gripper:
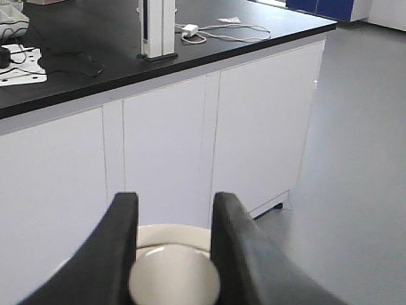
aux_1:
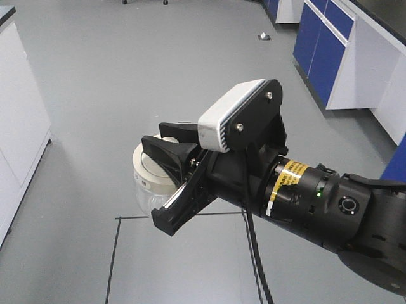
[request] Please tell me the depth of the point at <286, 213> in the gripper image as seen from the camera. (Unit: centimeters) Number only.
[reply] 189
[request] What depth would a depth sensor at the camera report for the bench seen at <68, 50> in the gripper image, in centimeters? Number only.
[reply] 118
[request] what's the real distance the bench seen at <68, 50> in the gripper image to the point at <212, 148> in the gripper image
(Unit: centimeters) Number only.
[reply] 54
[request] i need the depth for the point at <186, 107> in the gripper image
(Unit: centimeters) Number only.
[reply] 125
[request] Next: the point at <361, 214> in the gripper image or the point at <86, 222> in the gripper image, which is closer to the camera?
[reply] point at <86, 222> in the gripper image
